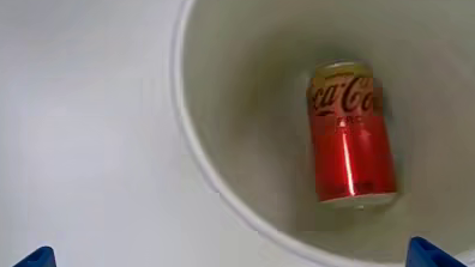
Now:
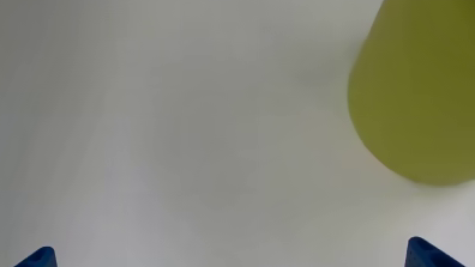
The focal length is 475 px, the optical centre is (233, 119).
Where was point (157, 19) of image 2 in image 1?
[43, 155]
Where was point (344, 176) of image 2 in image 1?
[258, 244]
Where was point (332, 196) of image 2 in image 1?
out of view
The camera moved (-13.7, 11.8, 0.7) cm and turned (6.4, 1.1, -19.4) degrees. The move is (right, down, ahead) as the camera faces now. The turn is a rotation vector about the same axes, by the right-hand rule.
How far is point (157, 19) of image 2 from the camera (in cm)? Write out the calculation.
Same point in image 1: (43, 155)
Lens distortion: small
Without the rotation = (43, 155) rotated by (-6.4, -1.1, 19.4) degrees = (21, 140)
Disparity in x = 21 − 157 = -136 px
Pixels from centre = 21 − 233 = -212 px
Depth = (focal length × move right − pixels from centre × move ahead) ÷ disparity = (475 × (-13.7) − (-212) × 0.7) ÷ (-136) = (-6507.5 − (-148.4)) ÷ (-136) = -6359.1 ÷ (-136) = 46.8 cm
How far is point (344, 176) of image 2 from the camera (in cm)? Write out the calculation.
Same point in image 1: (258, 244)
Lens distortion: small
Without the rotation = (258, 244) rotated by (-6.4, -1.1, 19.4) degrees = (196, 301)
Disparity in x = 196 − 344 = -148 px
Pixels from centre = 196 − 233 = -37 px
Depth = (focal length × move right − pixels from centre × move ahead) ÷ disparity = (475 × (-13.7) − (-37) × 0.7) ÷ (-148) = (-6507.5 − (-25.9)) ÷ (-148) = -6481.6 ÷ (-148) = 43.8 cm
